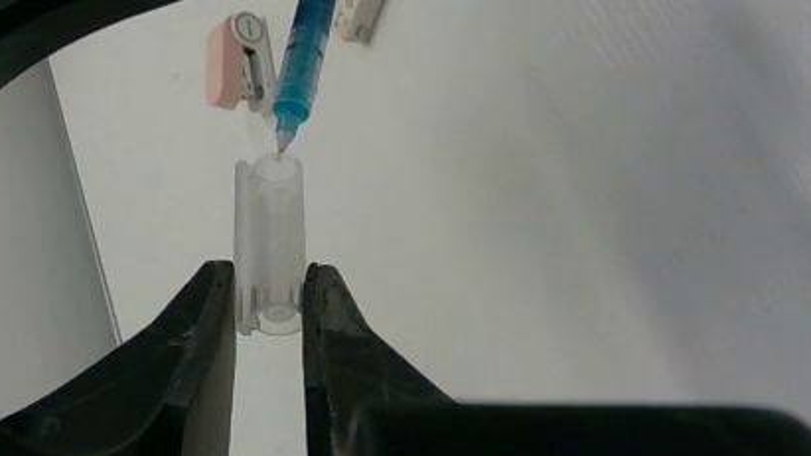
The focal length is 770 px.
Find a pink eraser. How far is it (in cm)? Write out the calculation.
Location: (225, 85)
Endpoints: (225, 20), (225, 107)
Size in the image = 107 - 20 = 87 px
Actual size ≈ 5.8 cm
Distance = focal length × actual size / size in the image = 770 × 5.8 / 87 = 51.3 cm
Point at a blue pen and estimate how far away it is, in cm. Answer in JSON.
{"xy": [314, 16], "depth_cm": 19.1}
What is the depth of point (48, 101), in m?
0.891
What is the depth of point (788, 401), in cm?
26.2
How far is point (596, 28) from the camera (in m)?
0.319
